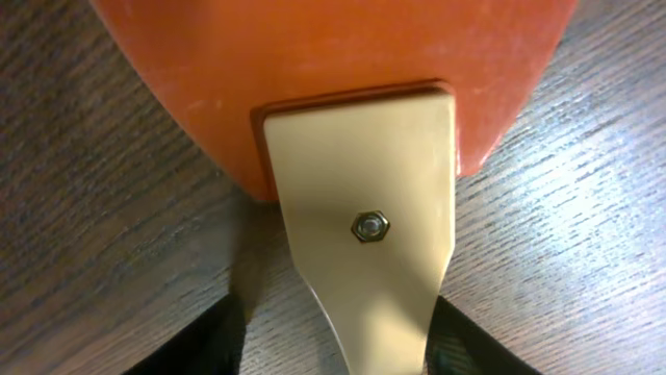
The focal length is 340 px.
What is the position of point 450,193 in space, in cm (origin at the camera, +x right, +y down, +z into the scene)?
(2.3, 0.1, 6.4)

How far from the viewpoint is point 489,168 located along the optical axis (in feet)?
0.264

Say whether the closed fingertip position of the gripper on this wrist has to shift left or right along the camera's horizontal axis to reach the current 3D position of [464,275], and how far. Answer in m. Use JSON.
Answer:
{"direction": "right", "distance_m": 0.037}

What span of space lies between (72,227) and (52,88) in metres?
0.036

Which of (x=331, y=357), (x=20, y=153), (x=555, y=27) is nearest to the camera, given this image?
(x=555, y=27)

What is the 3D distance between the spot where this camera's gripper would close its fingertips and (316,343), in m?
0.015

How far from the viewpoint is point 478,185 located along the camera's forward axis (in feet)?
0.270

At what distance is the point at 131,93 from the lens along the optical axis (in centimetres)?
7.5

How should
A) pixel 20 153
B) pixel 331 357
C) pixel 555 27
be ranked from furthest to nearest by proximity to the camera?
1. pixel 331 357
2. pixel 20 153
3. pixel 555 27

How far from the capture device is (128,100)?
7.6cm

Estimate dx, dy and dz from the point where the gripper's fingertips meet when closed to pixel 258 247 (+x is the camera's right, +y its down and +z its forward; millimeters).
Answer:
(-19, -19, -5)

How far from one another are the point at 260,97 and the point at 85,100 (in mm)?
46

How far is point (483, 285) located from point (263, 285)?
0.200ft

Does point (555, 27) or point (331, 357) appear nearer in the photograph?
point (555, 27)

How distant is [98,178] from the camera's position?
83 millimetres

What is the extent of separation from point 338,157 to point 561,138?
5.5 cm

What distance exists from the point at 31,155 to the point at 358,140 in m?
0.080

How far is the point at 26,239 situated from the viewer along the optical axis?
90mm

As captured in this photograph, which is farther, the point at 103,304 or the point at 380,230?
the point at 103,304

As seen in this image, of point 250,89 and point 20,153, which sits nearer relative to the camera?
point 250,89

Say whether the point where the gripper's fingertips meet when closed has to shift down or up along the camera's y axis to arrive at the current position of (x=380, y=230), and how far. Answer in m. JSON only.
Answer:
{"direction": "up", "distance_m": 0.026}

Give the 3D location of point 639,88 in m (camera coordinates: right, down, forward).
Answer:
(0.068, -0.022, 0.073)

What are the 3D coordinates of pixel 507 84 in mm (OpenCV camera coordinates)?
(32, -18, 60)

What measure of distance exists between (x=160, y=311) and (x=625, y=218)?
12.9 centimetres

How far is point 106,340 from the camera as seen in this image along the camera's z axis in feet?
0.336

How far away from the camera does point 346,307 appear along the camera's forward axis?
2.98 inches

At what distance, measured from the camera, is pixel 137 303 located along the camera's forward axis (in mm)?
97
